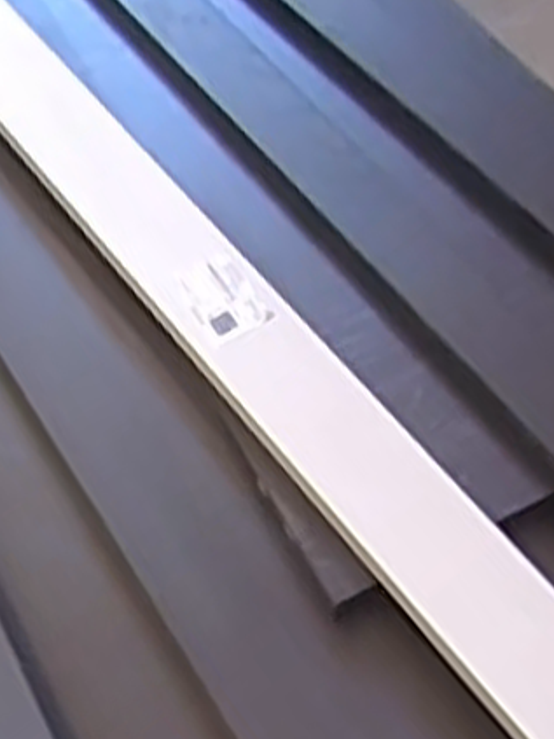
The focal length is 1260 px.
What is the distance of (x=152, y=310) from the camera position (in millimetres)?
731

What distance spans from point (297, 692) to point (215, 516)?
0.348 ft

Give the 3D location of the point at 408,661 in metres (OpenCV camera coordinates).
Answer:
(0.064, 0.143, 0.618)

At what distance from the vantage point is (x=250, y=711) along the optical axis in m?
0.62

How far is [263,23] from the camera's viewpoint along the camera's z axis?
0.83m

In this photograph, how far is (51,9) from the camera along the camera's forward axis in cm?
88.3

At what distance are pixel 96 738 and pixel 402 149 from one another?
1.268 feet

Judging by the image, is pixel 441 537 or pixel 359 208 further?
pixel 359 208

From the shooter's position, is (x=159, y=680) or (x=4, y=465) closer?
(x=159, y=680)

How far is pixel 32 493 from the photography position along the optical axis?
706 mm

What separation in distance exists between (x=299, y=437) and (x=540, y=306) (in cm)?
16.9

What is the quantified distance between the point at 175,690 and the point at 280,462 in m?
0.13

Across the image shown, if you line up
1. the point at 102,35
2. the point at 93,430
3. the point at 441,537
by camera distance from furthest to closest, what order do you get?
the point at 102,35 → the point at 93,430 → the point at 441,537

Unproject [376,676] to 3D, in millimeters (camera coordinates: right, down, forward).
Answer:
(49, 150, 616)

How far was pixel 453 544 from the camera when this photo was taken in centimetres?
62.3

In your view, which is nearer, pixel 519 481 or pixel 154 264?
pixel 519 481

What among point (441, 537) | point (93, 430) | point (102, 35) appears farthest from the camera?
point (102, 35)

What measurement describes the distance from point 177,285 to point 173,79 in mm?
174

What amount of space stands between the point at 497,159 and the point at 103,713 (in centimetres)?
39.4

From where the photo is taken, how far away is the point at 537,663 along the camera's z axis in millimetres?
581

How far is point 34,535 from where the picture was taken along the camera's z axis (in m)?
0.70

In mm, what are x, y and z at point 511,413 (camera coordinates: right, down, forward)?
(124, 23, 667)

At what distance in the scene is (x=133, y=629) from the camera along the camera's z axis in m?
0.66
